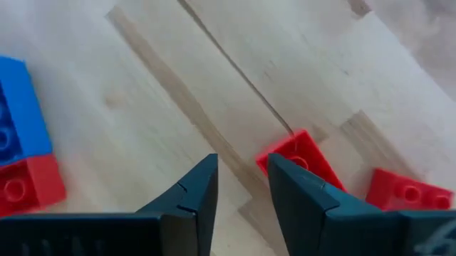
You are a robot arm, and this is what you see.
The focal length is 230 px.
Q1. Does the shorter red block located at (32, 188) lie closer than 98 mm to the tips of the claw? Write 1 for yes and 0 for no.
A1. 0

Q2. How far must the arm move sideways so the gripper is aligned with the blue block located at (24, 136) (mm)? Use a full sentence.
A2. Lining my fingers up with the blue block located at (24, 136) takes a sideways move of 131 mm left.

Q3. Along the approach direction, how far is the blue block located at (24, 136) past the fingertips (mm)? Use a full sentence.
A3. Looking down the gripper's axis, the fingertips are behind the blue block located at (24, 136) by 30 mm.

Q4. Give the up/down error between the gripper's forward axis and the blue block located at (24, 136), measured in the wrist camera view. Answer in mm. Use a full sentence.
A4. To line the gripper up with the blue block located at (24, 136) in its own frame, it must move 2 mm up.

